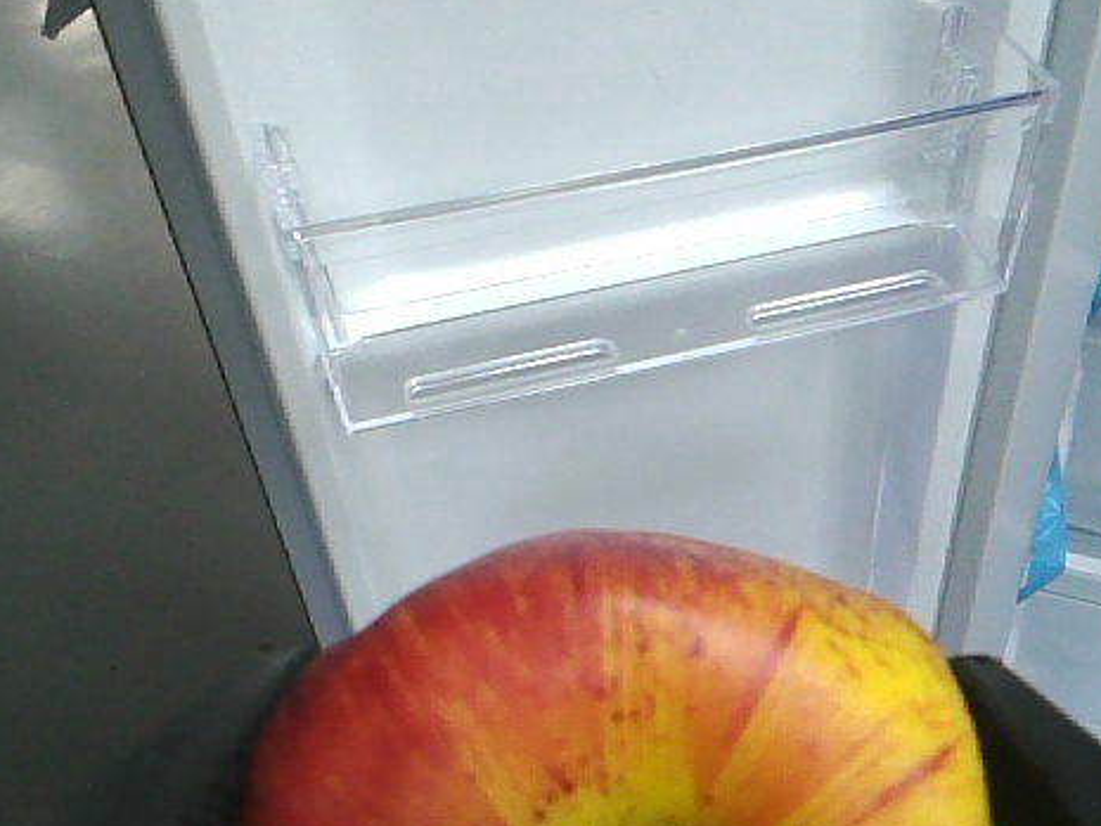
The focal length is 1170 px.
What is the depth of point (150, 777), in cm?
9.0
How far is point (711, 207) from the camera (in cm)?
48.9
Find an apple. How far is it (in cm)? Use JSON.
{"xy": [628, 789], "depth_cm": 8.9}
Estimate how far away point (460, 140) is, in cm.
45.0
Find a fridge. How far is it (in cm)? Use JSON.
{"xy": [654, 221], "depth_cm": 48.3}
